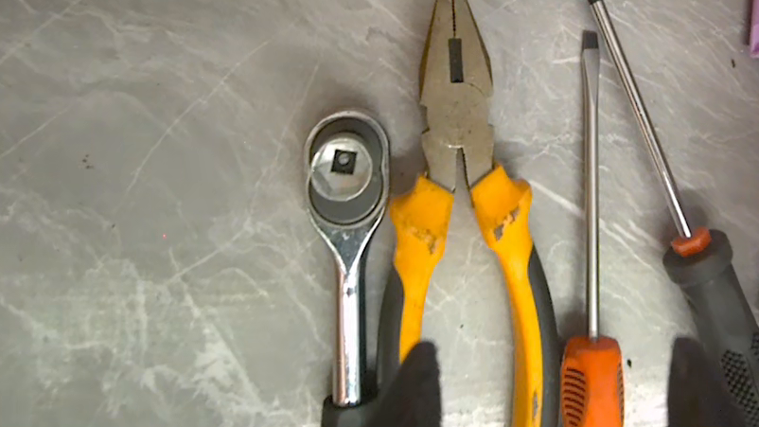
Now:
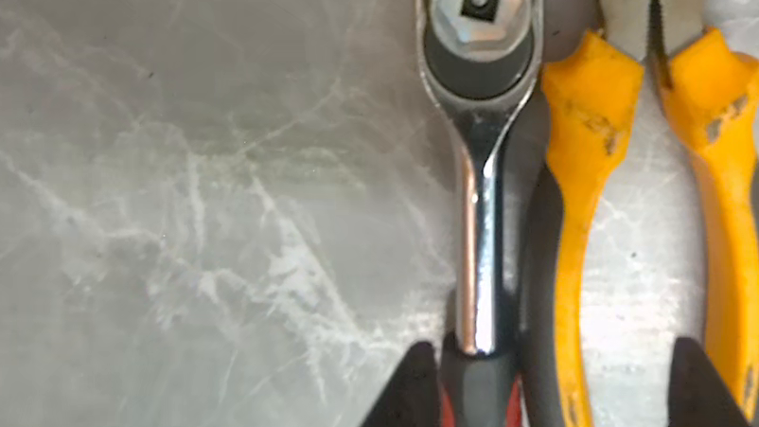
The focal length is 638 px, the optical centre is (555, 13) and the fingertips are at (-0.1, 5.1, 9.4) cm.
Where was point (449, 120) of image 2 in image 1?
[327, 240]
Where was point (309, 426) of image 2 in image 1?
out of view
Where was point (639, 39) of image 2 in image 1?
[451, 176]
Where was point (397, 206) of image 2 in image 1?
[290, 306]
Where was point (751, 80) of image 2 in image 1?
[522, 197]
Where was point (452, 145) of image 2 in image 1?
[330, 257]
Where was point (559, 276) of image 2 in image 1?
[402, 344]
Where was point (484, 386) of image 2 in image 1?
out of view
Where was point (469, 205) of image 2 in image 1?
[342, 300]
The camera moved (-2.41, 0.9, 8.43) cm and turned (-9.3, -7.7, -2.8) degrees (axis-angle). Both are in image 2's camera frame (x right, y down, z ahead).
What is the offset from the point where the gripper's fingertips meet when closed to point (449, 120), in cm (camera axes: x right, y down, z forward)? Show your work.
Same point in image 1: (327, 240)
Lens distortion: small
Corrected for the turn = (327, 240) rotated by (9.3, 7.7, 2.8) degrees = (420, 114)
Parallax in x = 420 - 449 = -29 px
Pixels from centre = 420 - 555 = -135 px
Depth = (focal length * move right - pixels from centre * move ahead) / parallax = (638 * (-2.41) - (-135) * 8.43) / (-29) = (-1537.58 - (-1138.05)) / (-29) = -399.53 / (-29) = 13.8 cm
Right of the camera = (x - centre x) * depth / focal length = (449 - 555) * 13.8 / 638 = -2.3 cm
Down from the camera = (y - centre y) * depth / focal length = (120 - 13) * 13.8 / 638 = 2.3 cm
From the fingertips = (right, down, depth) - fingertips = (-2.3, 2.3, 13.8) - (-0.1, 5.1, 9.4) = (-2.2, -2.8, 4.4) cm
Between the fingers? no
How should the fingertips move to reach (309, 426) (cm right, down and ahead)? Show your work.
Same point in image 1: out of view, so can't triangulate
Depth by eye ~ 14.5 cm
Right of the camera ~ -5.6 cm
Down from the camera ~ 8.8 cm
From the fingertips = (right, down, depth) - fingertips = (-5.6, 8.8, 14.5) - (-0.1, 5.1, 9.4) = (-5.5, 3.7, 5.1) cm
Between the fingers? no
